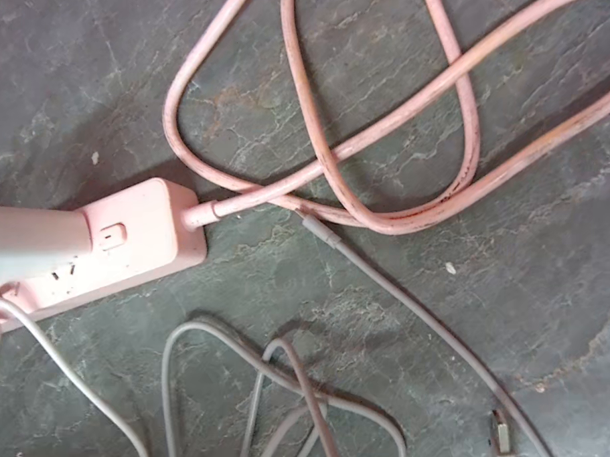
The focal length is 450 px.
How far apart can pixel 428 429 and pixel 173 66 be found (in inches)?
9.61

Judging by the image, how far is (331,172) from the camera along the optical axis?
221 millimetres

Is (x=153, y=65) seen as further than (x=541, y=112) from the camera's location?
Yes

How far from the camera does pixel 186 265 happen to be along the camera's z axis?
267 millimetres

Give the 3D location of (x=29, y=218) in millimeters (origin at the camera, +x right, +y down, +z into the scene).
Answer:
(-127, -3, 245)

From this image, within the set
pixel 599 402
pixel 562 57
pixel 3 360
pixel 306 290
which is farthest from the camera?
pixel 3 360

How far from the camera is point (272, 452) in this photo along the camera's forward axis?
238 mm

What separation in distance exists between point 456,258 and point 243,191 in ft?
0.398

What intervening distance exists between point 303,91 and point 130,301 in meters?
0.157

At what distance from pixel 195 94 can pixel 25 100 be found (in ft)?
0.455

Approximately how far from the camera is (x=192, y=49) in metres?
0.281

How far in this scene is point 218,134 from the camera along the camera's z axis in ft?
0.910

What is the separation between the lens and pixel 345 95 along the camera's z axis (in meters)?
0.243

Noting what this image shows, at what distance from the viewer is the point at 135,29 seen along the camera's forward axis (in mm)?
315

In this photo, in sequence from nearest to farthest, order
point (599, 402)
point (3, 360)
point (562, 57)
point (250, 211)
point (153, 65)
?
point (599, 402) → point (562, 57) → point (250, 211) → point (153, 65) → point (3, 360)

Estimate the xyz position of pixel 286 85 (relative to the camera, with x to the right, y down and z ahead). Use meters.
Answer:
(-0.008, -0.073, 0.261)

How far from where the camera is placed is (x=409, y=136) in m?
0.224

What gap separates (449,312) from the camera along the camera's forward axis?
0.206m

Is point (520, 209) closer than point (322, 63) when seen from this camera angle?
Yes

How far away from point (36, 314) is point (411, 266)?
222mm

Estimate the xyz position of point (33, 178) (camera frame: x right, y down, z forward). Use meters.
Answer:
(-0.174, -0.030, 0.340)

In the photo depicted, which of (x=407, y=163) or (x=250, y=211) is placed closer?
(x=407, y=163)

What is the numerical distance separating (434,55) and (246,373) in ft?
0.608
